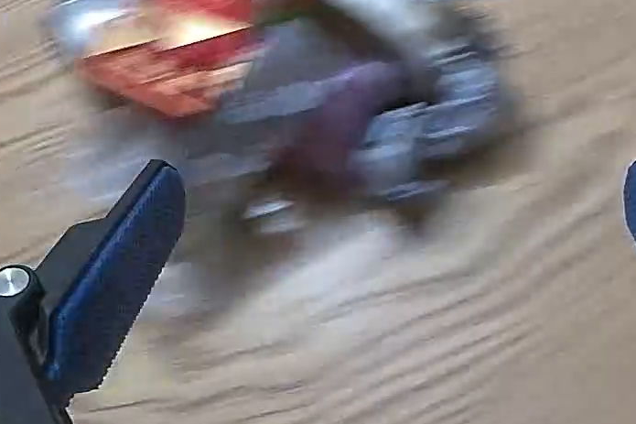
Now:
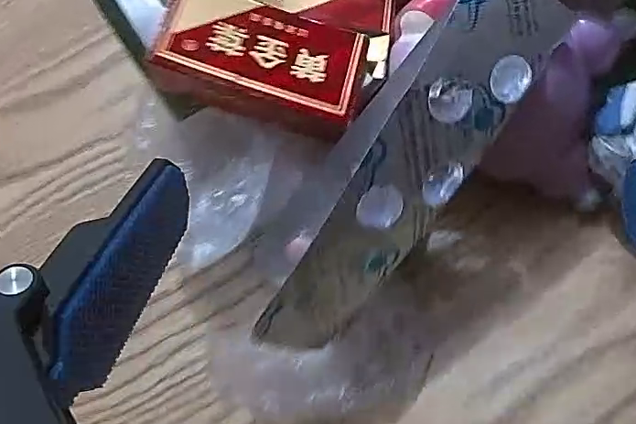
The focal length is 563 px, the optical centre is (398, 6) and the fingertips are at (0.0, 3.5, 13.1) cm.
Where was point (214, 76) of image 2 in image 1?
[119, 85]
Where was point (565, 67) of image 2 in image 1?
[340, 97]
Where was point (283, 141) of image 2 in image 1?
[168, 128]
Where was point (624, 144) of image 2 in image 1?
[379, 153]
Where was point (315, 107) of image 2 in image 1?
[172, 112]
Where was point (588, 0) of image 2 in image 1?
[370, 51]
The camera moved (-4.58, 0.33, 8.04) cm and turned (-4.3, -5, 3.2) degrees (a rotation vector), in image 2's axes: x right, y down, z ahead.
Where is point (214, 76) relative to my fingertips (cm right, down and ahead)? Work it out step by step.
In image 1: (119, 85)
Lens distortion: too large to triangulate
Depth ≈ 13.6 cm
Right of the camera ≈ -4.7 cm
Down from the camera ≈ 1.8 cm
Offset = (right, down, depth) − fingertips = (-4.7, 1.8, 13.6) − (0.0, 3.5, 13.1) = (-4.7, -1.7, 0.5) cm
Between the fingers? maybe
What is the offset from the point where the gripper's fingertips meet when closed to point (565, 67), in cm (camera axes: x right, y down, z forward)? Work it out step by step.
In image 1: (340, 97)
Lens distortion: small
With the camera's turn undone = (340, 97) rotated by (4.3, 5, -3.2) degrees = (394, 55)
Disparity in x = 394 − 565 = -171 px
Pixels from centre = 394 − 398 = -4 px
Depth = (focal length × move right − pixels from centre × move ahead) / disparity = (563 × (-4.58) − (-4) × 8.04) / (-171) = (-2578.54 − (-32.16)) / (-171) = -2546.38 / (-171) = 14.9 cm
Right of the camera ≈ 4.6 cm
Down from the camera ≈ 1.7 cm
Offset = (right, down, depth) − fingertips = (4.6, 1.7, 14.9) − (0.0, 3.5, 13.1) = (4.6, -1.8, 1.8) cm
Between the fingers? no
